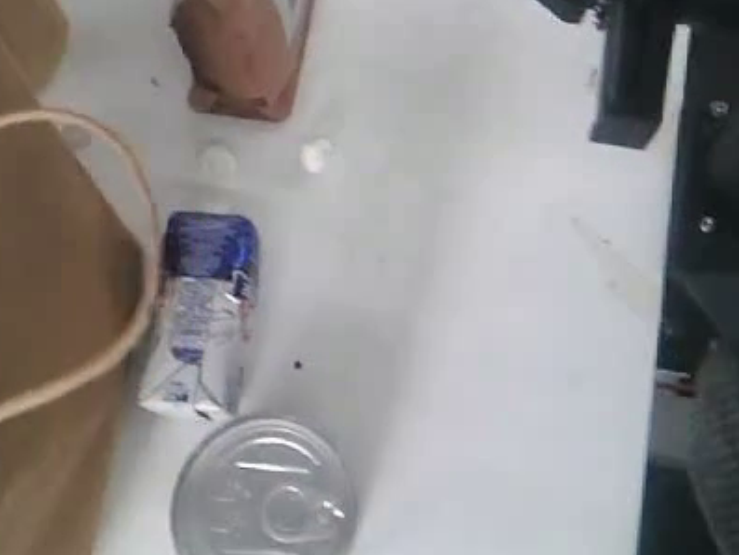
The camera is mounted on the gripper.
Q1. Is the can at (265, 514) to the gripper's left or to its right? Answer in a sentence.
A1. Horizontally, the can at (265, 514) is offset from the gripper to the left.

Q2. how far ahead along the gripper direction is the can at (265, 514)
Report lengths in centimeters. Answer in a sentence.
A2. In the pointing direction, the distance still to close between the jaws and the can at (265, 514) is 19.2 cm.

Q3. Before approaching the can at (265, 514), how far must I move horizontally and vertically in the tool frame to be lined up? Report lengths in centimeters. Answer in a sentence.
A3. The alignment correction needed for the can at (265, 514) in the gripper's own frame is 2.6 cm to the left and 18.8 cm down.

